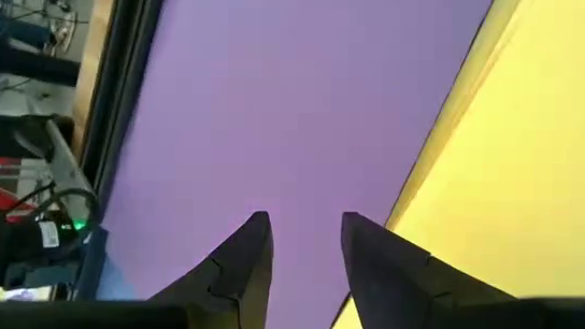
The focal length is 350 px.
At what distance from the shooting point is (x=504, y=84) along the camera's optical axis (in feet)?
0.401

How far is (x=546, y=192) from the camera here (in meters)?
0.114

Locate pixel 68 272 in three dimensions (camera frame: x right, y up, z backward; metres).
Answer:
(-0.221, -0.106, -0.332)

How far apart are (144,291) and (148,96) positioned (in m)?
0.166

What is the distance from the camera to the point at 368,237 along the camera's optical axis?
0.086m

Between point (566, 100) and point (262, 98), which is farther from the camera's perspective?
point (262, 98)

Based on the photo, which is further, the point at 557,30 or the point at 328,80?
the point at 328,80

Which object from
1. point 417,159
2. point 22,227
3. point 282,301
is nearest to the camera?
point 417,159

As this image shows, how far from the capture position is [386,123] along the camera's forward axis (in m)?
0.151

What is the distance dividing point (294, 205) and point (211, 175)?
75 millimetres

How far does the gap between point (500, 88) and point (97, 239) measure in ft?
1.170

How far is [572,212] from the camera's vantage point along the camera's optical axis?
109 millimetres

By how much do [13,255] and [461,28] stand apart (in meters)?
0.379

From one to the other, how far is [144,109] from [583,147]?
28.9 centimetres

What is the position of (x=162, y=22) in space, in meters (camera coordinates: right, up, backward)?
(-0.105, 0.116, -0.280)

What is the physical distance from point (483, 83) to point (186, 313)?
129 mm

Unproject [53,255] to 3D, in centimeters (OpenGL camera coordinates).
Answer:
(-22.9, -8.7, -32.3)

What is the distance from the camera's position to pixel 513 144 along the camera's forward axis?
4.73 inches

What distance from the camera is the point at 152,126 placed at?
287 mm

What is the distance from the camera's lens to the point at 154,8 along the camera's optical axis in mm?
277

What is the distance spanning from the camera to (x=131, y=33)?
0.291 metres

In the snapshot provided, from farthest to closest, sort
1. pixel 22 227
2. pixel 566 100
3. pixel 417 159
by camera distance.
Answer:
pixel 22 227, pixel 417 159, pixel 566 100

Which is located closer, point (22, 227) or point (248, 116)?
point (248, 116)
